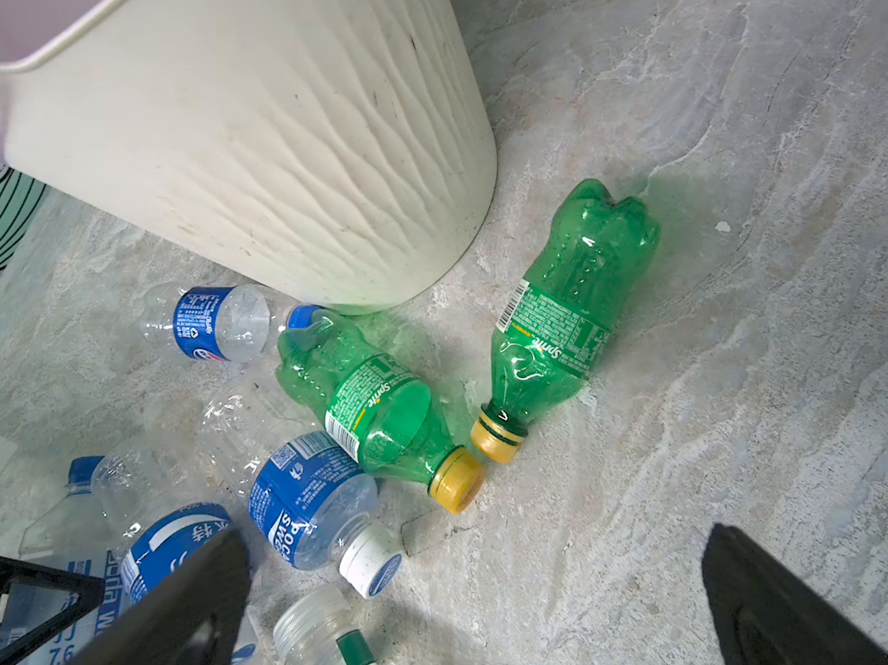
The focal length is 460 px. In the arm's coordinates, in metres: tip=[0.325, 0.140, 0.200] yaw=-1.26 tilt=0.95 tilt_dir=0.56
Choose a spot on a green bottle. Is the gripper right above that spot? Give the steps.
Green bottle: at (557, 321)
Where the gripper would land: (580, 532)
Gap right in the image ~ 0.005 m, after correcting for the viewing angle (in raw pixels, the point is left of the landing spot)
Gap up in the image ~ 0.097 m
Image right, in the arm's axes = (cos(yaw), sin(yaw)) = (cos(-1.26), sin(-1.26)) = (0.306, -0.952)
Image up, in the arm's axes = (-sin(yaw), cos(yaw)) = (0.952, 0.306)
Move = gap right * image right + gap up * image up = 0.005 * (0.306, -0.952) + 0.097 * (0.952, 0.306) = (0.094, 0.025) m
New position = tip + move = (0.325, 0.140) + (0.094, 0.025) = (0.419, 0.165) m
Distance to move = sqrt(0.094**2 + 0.025**2) = 0.097 m
Lined up (within 0.02 m)? 0.097 >= 0.02, so no
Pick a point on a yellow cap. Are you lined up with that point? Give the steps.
Yellow cap: at (462, 475)
Where the gripper would land: (580, 532)
Gap right in the image ~ -0.055 m
Gap up in the image ~ 0.027 m
Image right, in the arm's axes = (cos(yaw), sin(yaw)) = (cos(-1.26), sin(-1.26)) = (0.306, -0.952)
Image up, in the arm's axes = (-sin(yaw), cos(yaw)) = (0.952, 0.306)
Move = gap right * image right + gap up * image up = -0.055 * (0.306, -0.952) + 0.027 * (0.952, 0.306) = (0.009, 0.061) m
New position = tip + move = (0.325, 0.140) + (0.009, 0.061) = (0.334, 0.201) m
Distance to move = sqrt(0.009**2 + 0.061**2) = 0.062 m
Lined up (within 0.02 m)? 0.062 >= 0.02, so no
